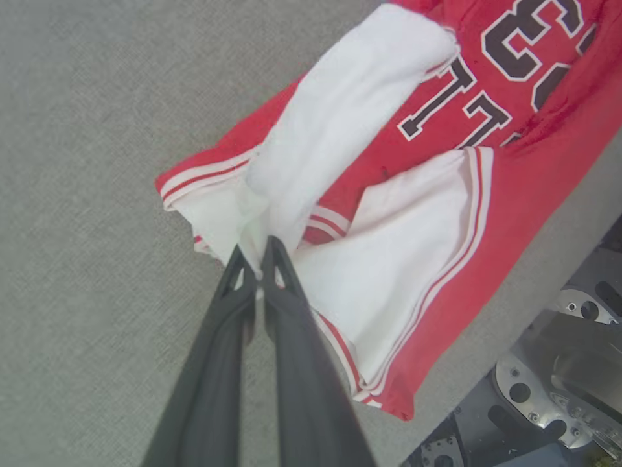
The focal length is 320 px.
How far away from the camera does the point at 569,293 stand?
1.590ft

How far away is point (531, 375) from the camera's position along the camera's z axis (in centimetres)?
47.3

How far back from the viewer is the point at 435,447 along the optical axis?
1.424ft

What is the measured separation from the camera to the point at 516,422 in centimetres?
47.8

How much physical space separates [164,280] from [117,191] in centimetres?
6.8

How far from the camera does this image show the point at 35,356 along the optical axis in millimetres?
192

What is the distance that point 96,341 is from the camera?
0.638 ft

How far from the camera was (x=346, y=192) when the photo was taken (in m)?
0.208

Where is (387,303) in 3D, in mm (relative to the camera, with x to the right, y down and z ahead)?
(45, 42, 197)

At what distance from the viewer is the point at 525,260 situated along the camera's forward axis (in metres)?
0.241

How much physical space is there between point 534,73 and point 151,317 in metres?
0.304

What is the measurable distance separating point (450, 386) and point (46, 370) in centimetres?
27.9

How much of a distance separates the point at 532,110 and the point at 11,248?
1.208 ft

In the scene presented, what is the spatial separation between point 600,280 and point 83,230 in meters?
0.655

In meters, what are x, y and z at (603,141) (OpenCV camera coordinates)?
(0.195, -0.062, 0.221)

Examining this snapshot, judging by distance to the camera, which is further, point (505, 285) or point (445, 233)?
point (505, 285)

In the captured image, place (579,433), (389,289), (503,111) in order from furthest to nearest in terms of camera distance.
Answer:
(579,433), (503,111), (389,289)

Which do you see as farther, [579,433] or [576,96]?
[579,433]

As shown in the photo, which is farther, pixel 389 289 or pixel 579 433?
pixel 579 433

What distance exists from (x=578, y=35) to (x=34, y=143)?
38.6 cm

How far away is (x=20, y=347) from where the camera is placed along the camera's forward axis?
0.627 ft

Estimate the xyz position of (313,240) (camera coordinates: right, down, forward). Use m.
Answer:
(0.001, 0.004, 0.200)

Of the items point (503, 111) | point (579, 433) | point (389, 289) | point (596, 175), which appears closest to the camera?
point (389, 289)
